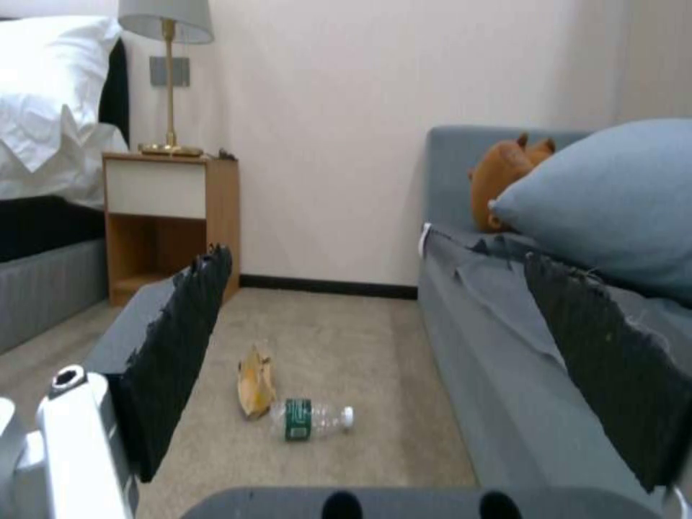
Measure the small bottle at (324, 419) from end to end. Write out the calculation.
True span ≈ 19.3 cm
Edge pixels: (271, 419), (353, 419)
Span in the image = 353 − 271 = 82 px
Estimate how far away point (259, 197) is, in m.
1.601
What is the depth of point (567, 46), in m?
1.440
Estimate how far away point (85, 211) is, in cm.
128.9
